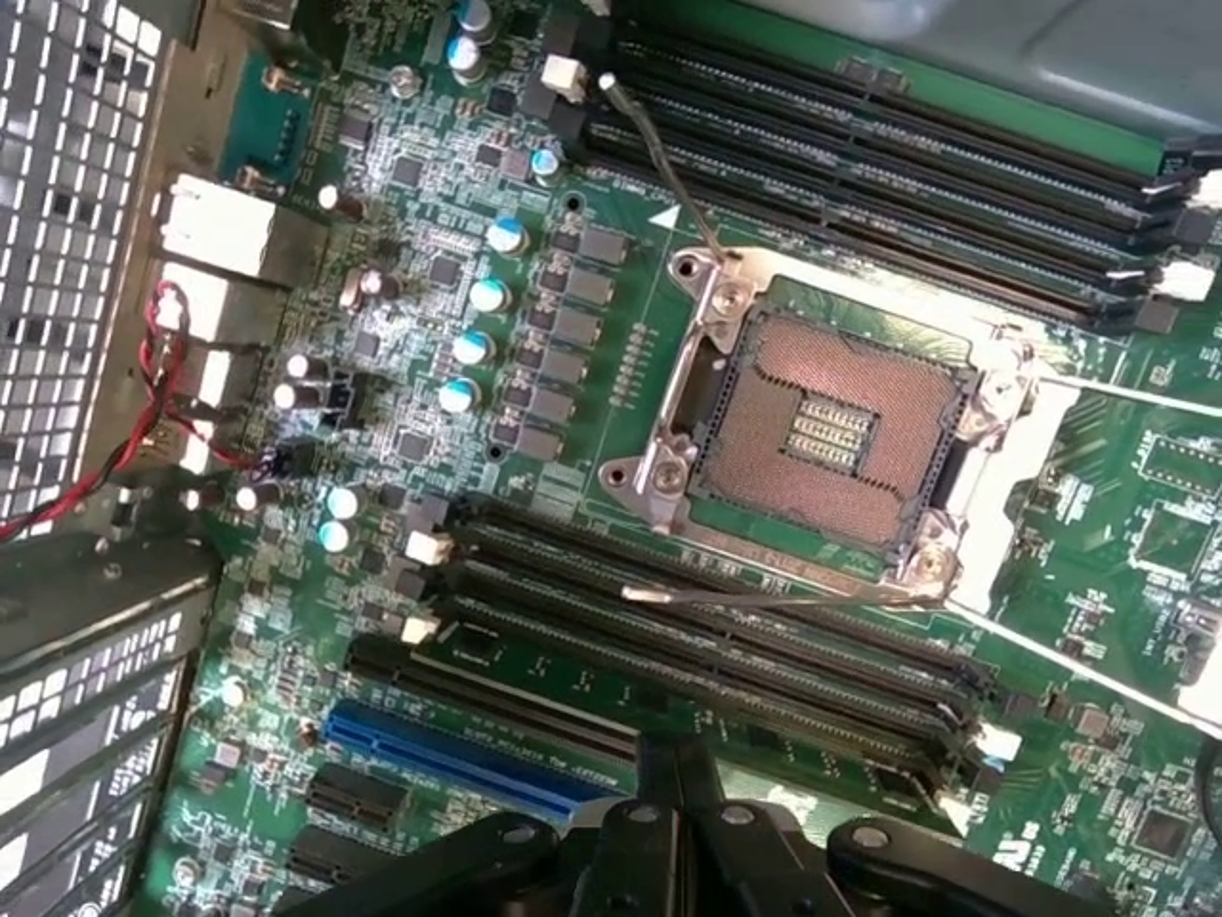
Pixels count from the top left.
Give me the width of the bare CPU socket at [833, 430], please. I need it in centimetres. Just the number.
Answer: 8.8
